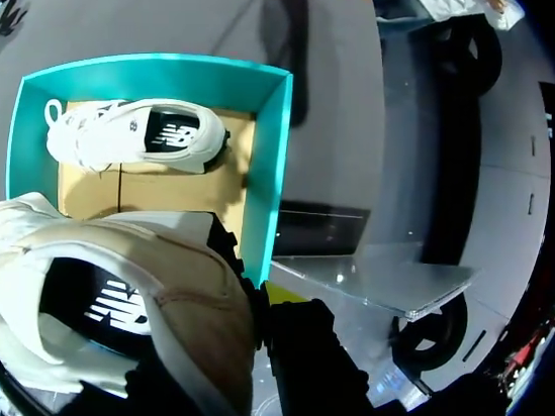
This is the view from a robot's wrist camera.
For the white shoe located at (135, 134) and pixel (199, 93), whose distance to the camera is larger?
Pixel (199, 93).
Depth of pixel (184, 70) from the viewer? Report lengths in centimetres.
18.0 cm.
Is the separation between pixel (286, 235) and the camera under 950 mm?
Yes.
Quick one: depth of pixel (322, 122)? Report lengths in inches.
14.4 in.
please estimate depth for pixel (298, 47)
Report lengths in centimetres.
32.4 cm.
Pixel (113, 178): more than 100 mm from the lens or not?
Yes.
